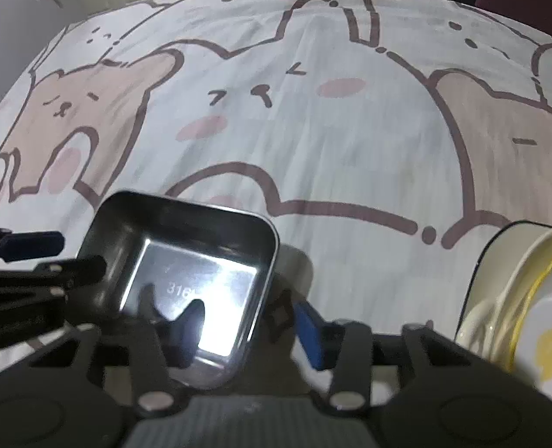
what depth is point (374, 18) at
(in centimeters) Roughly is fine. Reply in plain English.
From where the picture was taken, point (374, 18) is about 36 centimeters away.
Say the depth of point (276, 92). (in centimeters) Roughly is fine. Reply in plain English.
Point (276, 92) sits 31 centimeters from the camera.
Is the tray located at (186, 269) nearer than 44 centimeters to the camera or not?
yep
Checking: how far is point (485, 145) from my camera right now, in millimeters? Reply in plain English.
The estimated depth of point (485, 145) from the camera is 252 millimeters.
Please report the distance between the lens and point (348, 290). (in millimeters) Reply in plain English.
The distance from the camera to point (348, 290) is 217 millimeters.
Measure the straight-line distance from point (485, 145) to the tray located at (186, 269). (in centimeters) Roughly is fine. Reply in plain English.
Going straight from point (485, 145) to the tray located at (186, 269) covers 29 centimeters.
